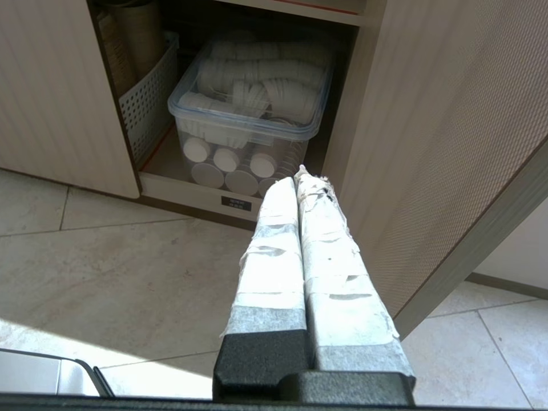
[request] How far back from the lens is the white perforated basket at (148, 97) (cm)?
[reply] ~87 cm
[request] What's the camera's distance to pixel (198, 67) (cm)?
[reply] ~83 cm
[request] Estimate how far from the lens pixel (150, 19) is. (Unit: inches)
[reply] ~33 in
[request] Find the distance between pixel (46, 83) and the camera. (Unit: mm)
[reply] ~679 mm
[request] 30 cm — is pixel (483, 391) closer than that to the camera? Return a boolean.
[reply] False
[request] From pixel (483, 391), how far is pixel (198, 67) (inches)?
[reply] ~36 in
